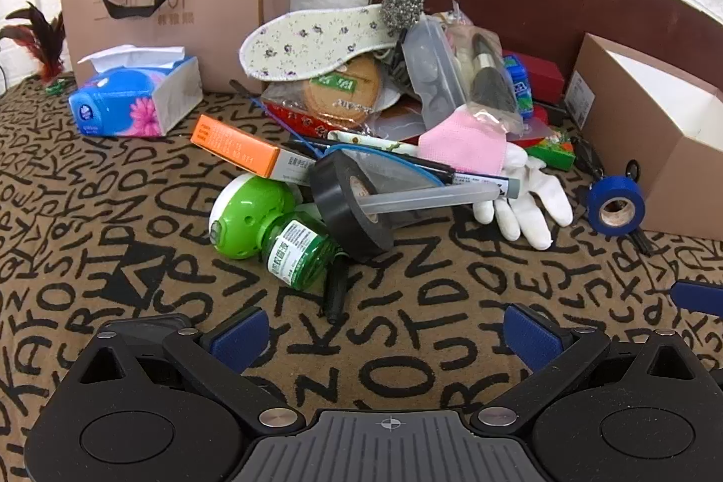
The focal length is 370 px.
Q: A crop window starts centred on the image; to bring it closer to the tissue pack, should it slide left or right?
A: left
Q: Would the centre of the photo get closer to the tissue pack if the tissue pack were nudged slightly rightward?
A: yes
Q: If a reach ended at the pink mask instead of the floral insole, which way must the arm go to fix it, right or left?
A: left
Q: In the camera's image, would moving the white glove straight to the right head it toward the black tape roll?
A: no
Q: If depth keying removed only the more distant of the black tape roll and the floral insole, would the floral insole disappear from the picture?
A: yes
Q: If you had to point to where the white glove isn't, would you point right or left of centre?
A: left
